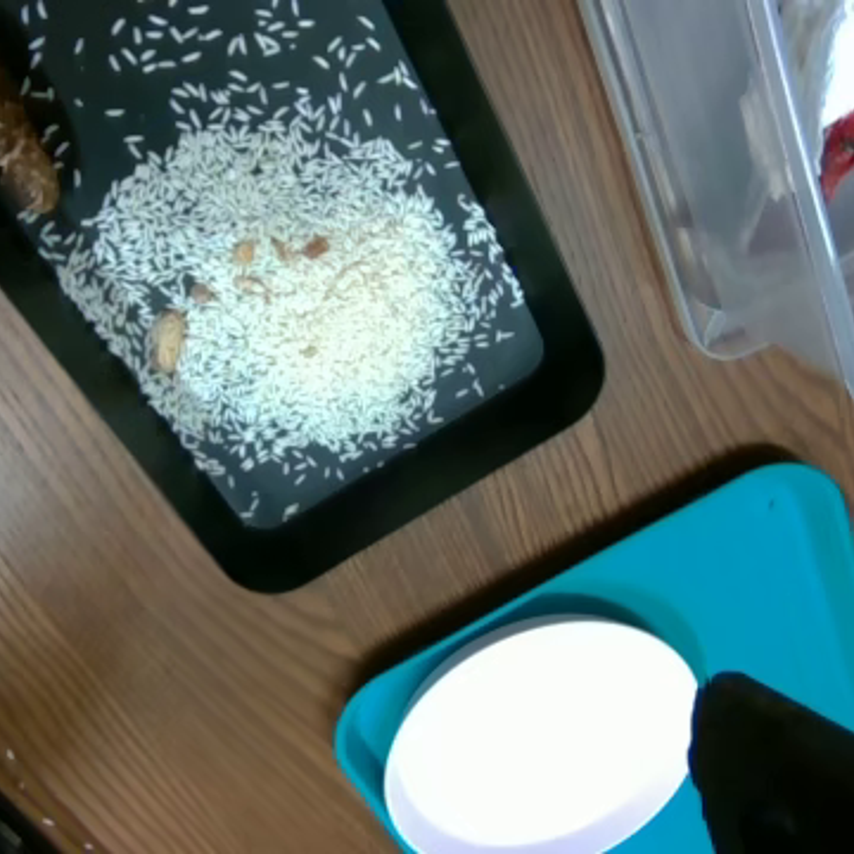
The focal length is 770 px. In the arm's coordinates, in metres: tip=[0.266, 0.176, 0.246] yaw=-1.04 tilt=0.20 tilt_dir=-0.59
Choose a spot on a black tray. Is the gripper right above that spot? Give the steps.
Black tray: pixel (271, 558)
Spot straight below the gripper: (225, 298)
Error right in the picture ~ 0.016 m
Error up in the picture ~ -0.122 m
Picture right, in the arm's axes = (cos(yaw), sin(yaw)) = (cos(-1.04), sin(-1.04)) = (0.506, -0.862)
Picture up, in the arm's axes = (-sin(yaw), cos(yaw)) = (0.862, 0.506)
Move = error right * picture right + error up * picture up = 0.016 * (0.506, -0.862) + (-0.122) * (0.862, 0.506) = (-0.097, -0.076) m
Target = tip + move = (0.266, 0.176) + (-0.097, -0.076) = (0.169, 0.100) m
Length of the move = sqrt((-0.097)**2 + (-0.076)**2) = 0.123 m
Lined up (within 0.02 m)? 0.123 >= 0.02, so no
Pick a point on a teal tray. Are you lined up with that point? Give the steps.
Teal tray: pixel (736, 577)
Spot straight below the gripper: (225, 298)
Error right in the picture ~ 0.279 m
Error up in the picture ~ -0.165 m
Picture right, in the arm's axes = (cos(yaw), sin(yaw)) = (cos(-1.04), sin(-1.04)) = (0.506, -0.862)
Picture up, in the arm's axes = (-sin(yaw), cos(yaw)) = (0.862, 0.506)
Move = error right * picture right + error up * picture up = 0.279 * (0.506, -0.862) + (-0.165) * (0.862, 0.506) = (-0.001, -0.324) m
Target = tip + move = (0.266, 0.176) + (-0.001, -0.324) = (0.265, -0.148) m
Length of the move = sqrt((-0.001)**2 + (-0.324)**2) = 0.324 m
Lined up (within 0.02 m)? 0.324 >= 0.02, so no
